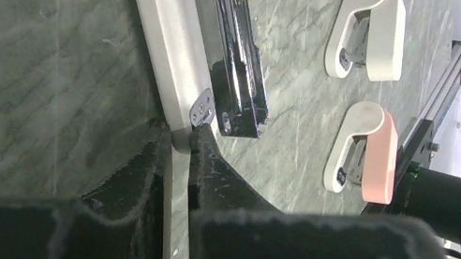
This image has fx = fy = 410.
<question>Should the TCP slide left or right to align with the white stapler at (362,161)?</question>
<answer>Right.</answer>
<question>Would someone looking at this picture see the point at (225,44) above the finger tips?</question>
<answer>Yes.</answer>
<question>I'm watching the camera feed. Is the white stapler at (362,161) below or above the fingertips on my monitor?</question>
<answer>Below.</answer>
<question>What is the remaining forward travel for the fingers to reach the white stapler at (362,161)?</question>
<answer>Roughly 0.05 meters.</answer>
